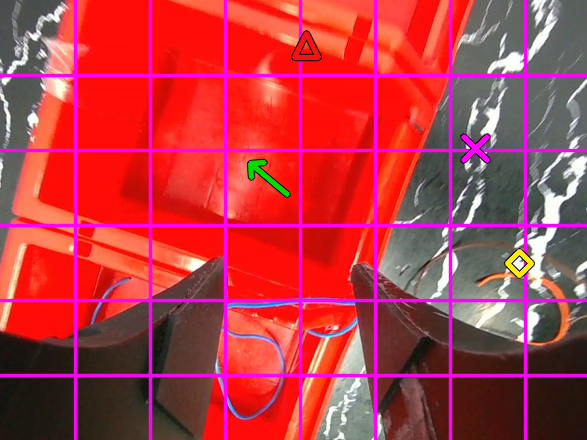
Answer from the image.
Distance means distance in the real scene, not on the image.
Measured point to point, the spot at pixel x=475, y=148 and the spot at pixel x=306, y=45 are 14.1cm apart.
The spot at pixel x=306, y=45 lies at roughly 15.7cm from the camera.
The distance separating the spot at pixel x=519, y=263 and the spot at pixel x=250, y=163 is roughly 19.3cm.
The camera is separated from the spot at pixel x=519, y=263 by 24.3cm.
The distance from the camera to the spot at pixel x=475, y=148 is 23.6cm.
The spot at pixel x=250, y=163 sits 23.7cm from the camera.
